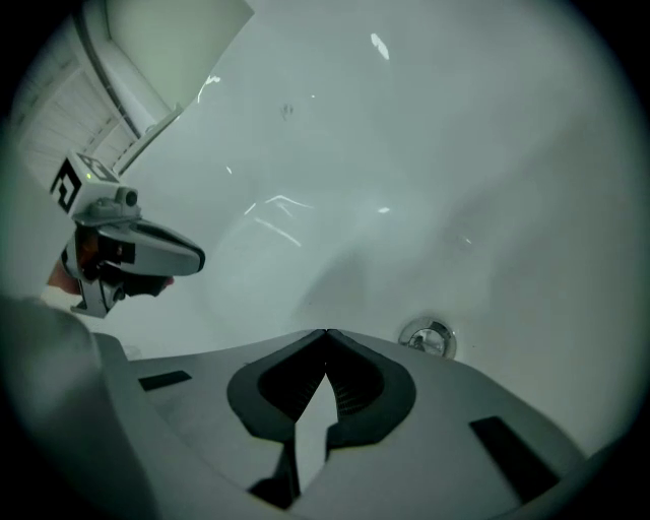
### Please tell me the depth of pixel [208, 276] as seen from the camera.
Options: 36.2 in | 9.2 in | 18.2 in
18.2 in

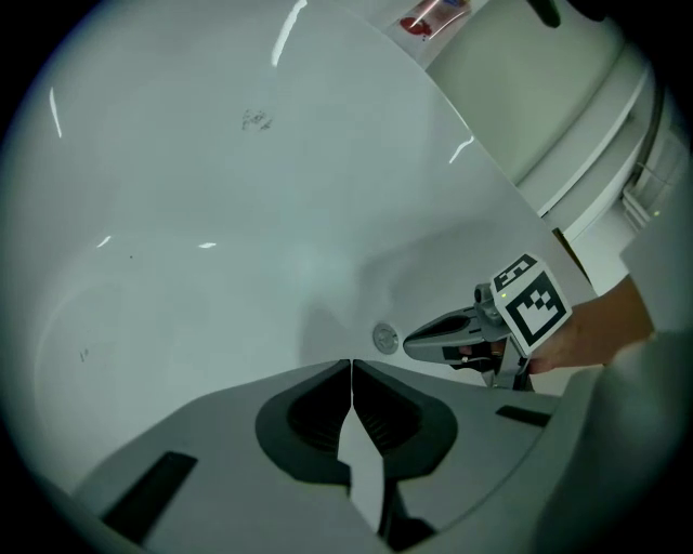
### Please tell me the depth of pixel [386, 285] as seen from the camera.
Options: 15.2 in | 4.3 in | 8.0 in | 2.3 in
15.2 in

